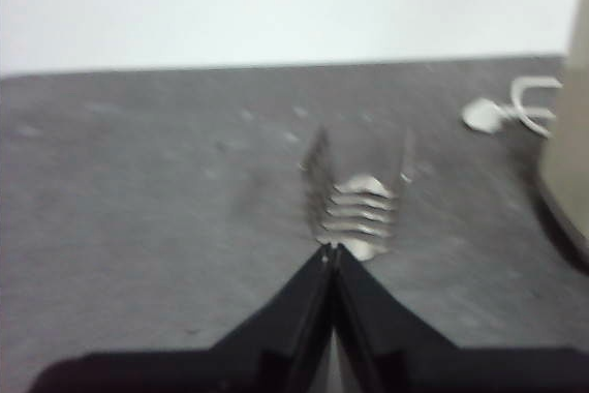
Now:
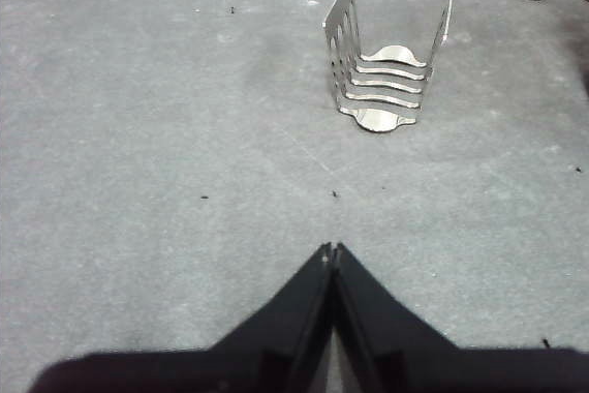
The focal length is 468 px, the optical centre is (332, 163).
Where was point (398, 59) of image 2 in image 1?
[370, 191]
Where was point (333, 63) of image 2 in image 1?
[311, 196]
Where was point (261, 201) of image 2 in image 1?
hidden
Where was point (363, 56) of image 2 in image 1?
[338, 188]
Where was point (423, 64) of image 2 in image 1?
[393, 196]
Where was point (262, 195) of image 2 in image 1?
hidden
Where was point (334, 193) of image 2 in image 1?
hidden
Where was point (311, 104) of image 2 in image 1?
[292, 236]
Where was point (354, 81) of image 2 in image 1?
[331, 212]
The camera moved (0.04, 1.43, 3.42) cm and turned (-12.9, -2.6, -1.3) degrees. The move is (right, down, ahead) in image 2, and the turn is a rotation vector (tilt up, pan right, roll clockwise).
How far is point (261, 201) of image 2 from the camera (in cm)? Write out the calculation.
In image 1: hidden, so can't triangulate
Depth ≈ 25.6 cm
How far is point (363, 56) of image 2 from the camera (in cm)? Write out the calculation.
In image 1: (338, 188)
Lens distortion: small
Without the rotation = (338, 188) rotated by (12.9, 2.6, 1.3) degrees = (360, 82)
Parallax in y = 82 − 56 = 26 px
Pixels from centre = 82 − 163 = -81 px
Depth = (focal length × move down − pixels from centre × move ahead) ÷ parallax = (468 × 1.43 − (-81) × 3.42) ÷ 26 = (669.24 − (-277.02)) ÷ 26 = 946.26 ÷ 26 = 36.4 cm
